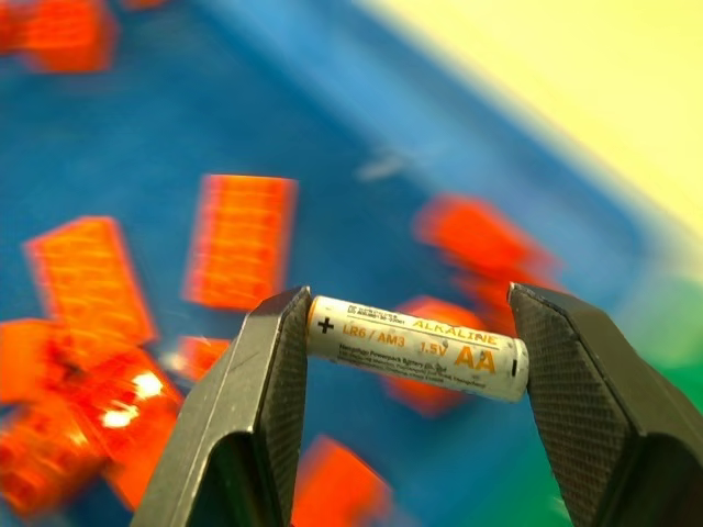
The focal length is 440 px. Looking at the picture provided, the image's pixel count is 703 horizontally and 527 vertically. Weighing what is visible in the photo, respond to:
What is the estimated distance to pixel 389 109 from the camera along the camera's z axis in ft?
0.730

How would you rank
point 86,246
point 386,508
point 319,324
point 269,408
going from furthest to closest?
point 86,246, point 386,508, point 319,324, point 269,408

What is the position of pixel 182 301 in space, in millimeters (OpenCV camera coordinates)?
(-71, 17, 190)

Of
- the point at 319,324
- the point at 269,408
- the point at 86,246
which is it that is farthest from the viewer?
the point at 86,246

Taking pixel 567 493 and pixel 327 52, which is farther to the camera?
pixel 327 52

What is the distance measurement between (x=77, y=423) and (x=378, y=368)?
0.131 m

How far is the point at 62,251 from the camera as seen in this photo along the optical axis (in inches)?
7.54

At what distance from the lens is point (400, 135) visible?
0.218 meters

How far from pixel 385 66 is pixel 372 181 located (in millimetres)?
68

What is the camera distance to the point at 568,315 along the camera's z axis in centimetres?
7.5

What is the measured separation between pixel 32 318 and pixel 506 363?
192 millimetres

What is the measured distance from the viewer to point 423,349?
91 mm

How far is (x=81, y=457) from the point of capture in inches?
6.11

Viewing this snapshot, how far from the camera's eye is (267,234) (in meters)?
0.199

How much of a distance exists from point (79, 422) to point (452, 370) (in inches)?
5.71

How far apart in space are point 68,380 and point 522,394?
166mm

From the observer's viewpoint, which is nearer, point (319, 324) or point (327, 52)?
point (319, 324)

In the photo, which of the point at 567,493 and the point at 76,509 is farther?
the point at 76,509

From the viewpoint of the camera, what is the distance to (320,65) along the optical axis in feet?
0.764

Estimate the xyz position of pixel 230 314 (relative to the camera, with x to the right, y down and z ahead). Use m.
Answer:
(-0.050, 0.022, 0.188)

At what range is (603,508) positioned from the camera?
2.49 inches

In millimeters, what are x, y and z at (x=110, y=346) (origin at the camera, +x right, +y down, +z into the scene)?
(-97, 34, 177)

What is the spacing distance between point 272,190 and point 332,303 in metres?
0.123
